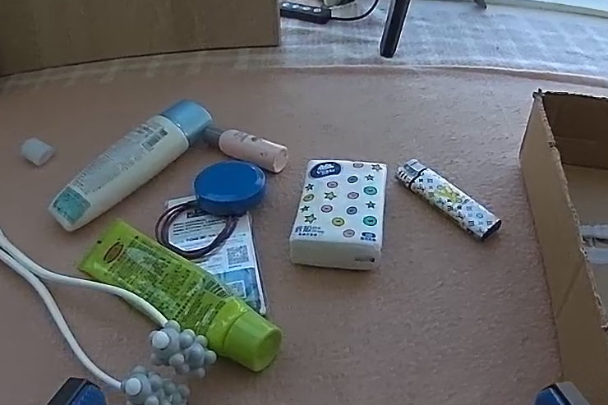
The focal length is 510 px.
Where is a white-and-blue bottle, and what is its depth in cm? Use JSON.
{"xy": [126, 173], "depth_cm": 35.4}
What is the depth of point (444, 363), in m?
0.273
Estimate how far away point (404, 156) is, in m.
0.385
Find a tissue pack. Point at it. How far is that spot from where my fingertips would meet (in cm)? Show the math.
Where the fingertips would meet: pixel (322, 378), depth ≈ 12.9 cm
Tissue pack: pixel (341, 214), depth ≈ 31.0 cm
Ahead = object depth - fingertip depth = 31.0 - 12.9 = 18.1 cm
Right of the fingertips ≈ 1.3 cm
Down from the fingertips ≈ -5.1 cm
Total distance = √(ahead² + right² + down²) = √(18.1² + 1.3² + (-5.1)²) = 18.8 cm
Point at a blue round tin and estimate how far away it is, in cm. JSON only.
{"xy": [228, 187], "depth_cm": 34.1}
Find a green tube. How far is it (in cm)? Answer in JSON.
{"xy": [183, 296], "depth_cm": 29.3}
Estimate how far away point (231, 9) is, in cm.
48.6
